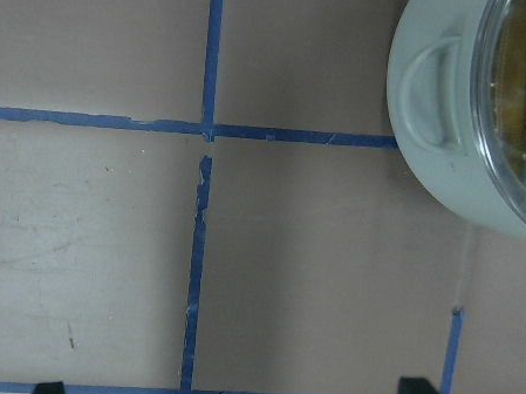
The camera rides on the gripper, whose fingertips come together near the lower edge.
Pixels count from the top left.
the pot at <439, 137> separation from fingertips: 256 millimeters
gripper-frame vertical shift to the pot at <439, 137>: up by 74 millimeters
